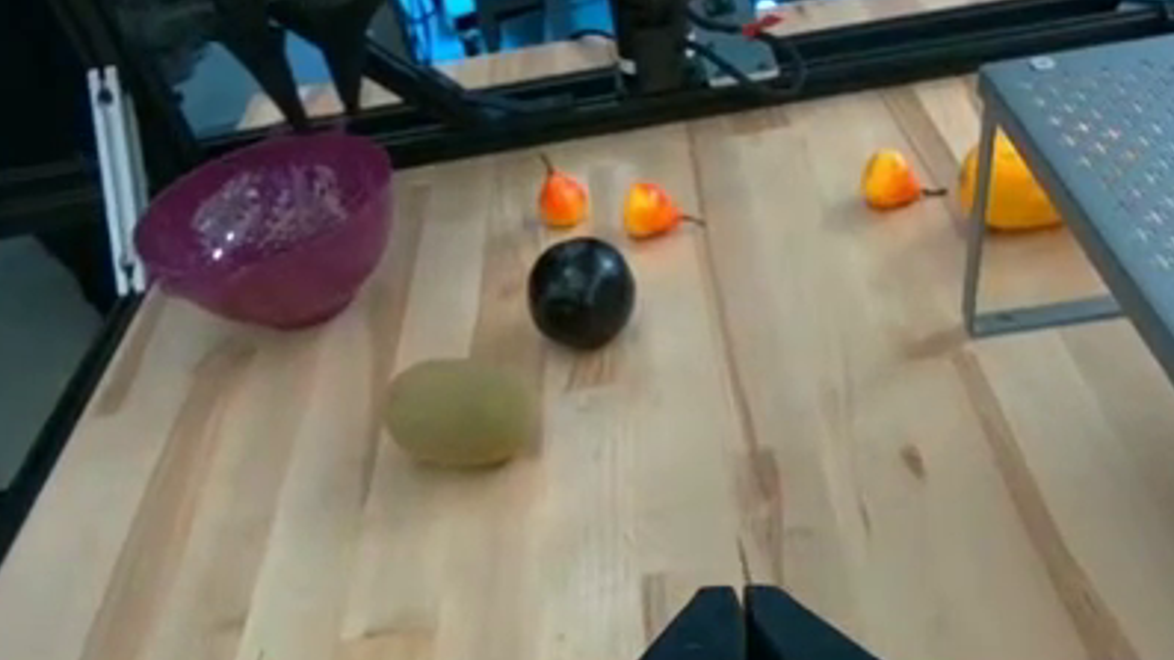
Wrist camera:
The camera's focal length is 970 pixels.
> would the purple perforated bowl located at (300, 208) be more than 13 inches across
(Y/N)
N
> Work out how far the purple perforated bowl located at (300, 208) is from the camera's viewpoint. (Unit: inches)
The depth at the purple perforated bowl located at (300, 208) is 23 inches.
